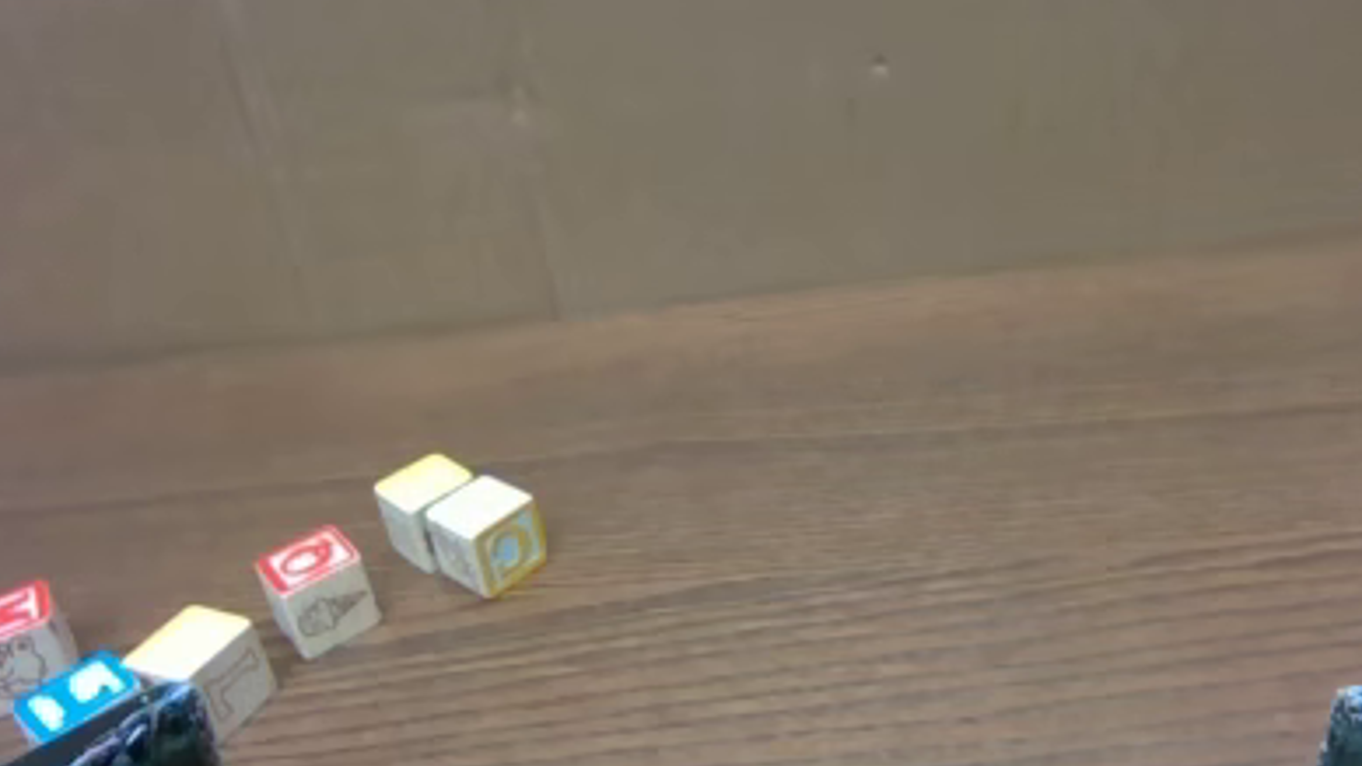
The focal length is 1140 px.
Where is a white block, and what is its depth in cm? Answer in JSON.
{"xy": [204, 652], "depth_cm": 36.7}
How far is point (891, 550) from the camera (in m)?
0.416
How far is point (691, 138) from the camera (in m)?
0.605
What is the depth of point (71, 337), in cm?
68.7
